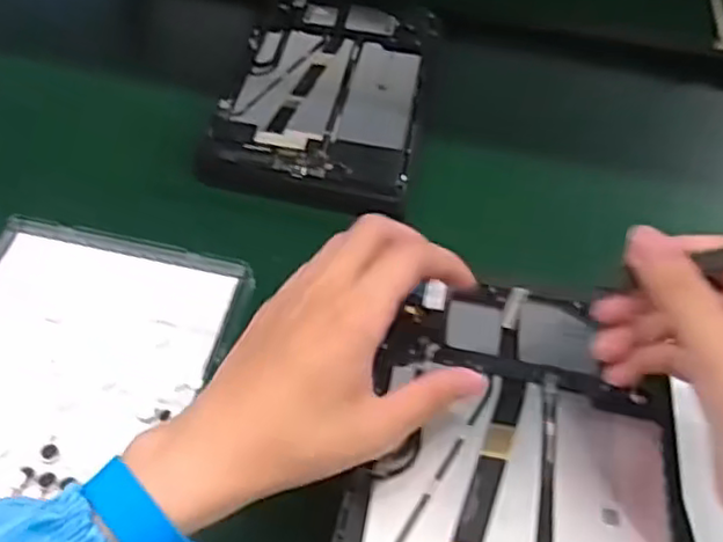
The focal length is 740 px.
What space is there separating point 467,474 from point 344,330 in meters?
0.098

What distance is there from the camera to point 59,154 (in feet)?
2.041

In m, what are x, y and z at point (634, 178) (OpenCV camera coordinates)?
(0.286, -0.098, 0.821)

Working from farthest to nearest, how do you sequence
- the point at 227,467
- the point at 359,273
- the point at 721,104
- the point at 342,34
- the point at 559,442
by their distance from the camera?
the point at 721,104
the point at 342,34
the point at 559,442
the point at 359,273
the point at 227,467

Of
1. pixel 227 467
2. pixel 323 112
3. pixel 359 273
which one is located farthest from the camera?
pixel 323 112

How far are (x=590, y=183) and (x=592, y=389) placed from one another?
1.635ft

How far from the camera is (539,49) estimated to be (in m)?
0.810

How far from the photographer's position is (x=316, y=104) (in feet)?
1.896

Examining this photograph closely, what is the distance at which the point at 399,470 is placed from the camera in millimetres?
349

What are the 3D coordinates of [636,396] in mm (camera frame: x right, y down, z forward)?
(134, 62, 383)

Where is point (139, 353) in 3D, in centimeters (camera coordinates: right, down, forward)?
(-13.1, 4.9, 42.8)

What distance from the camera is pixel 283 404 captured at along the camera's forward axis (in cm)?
29.9

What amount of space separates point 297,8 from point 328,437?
18.96 inches

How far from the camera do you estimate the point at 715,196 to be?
78.5 centimetres

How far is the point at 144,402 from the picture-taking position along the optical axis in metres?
0.409

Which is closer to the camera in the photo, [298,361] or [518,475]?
[298,361]

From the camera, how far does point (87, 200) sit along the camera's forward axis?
25.18 inches

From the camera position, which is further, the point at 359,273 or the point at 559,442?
the point at 559,442

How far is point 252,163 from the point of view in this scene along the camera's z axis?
0.521m

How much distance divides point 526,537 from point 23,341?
298 mm

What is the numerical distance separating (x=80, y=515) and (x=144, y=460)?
3.2 centimetres

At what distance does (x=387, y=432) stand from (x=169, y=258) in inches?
8.71

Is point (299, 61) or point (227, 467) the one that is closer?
point (227, 467)
